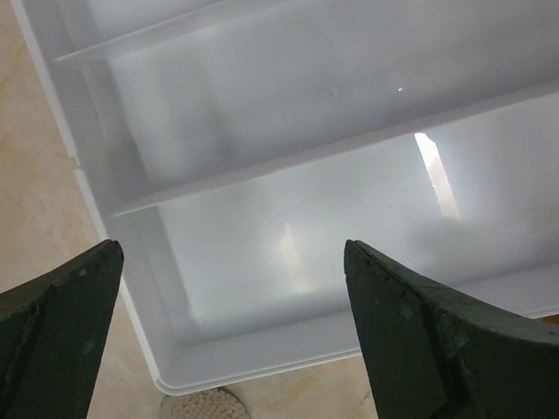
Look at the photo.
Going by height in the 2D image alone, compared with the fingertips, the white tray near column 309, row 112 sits higher.
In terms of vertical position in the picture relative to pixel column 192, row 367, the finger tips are further up.
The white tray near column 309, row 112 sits 0.104 meters from the gripper's fingertips.
